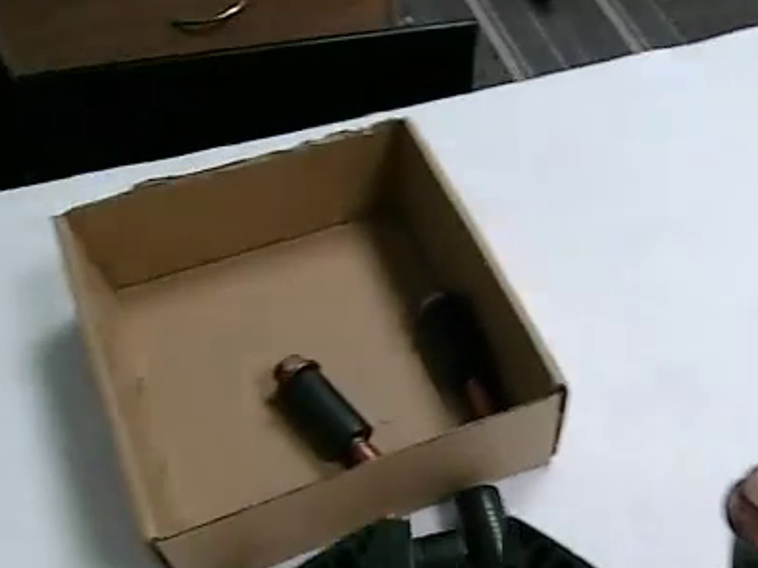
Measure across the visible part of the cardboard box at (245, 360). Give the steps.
Physical size ≈ 14.8 cm
Edge pixels: (106, 410), (500, 271)
Apparent size = √((500 - 106)² + (410 - 271)²) = 418 px
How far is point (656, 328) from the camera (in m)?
0.377
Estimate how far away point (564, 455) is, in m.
0.342
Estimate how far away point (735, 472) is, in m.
0.339
